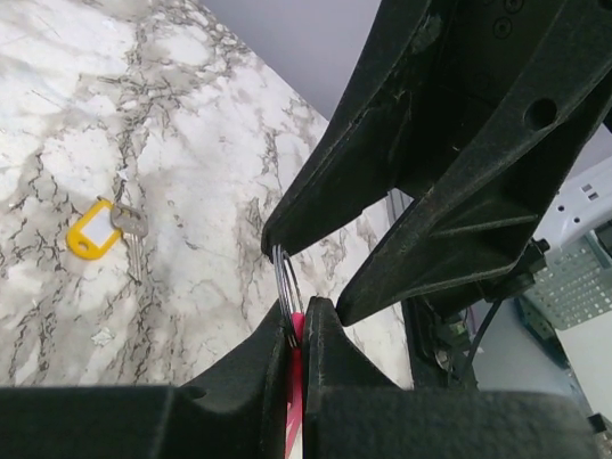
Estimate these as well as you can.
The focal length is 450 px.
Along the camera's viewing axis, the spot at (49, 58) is 32 centimeters out.
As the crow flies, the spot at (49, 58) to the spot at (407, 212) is 31 centimeters.
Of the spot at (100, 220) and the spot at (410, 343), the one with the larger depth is the spot at (410, 343).
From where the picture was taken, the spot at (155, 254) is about 29 centimeters away.
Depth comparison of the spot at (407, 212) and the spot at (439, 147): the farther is the spot at (439, 147).
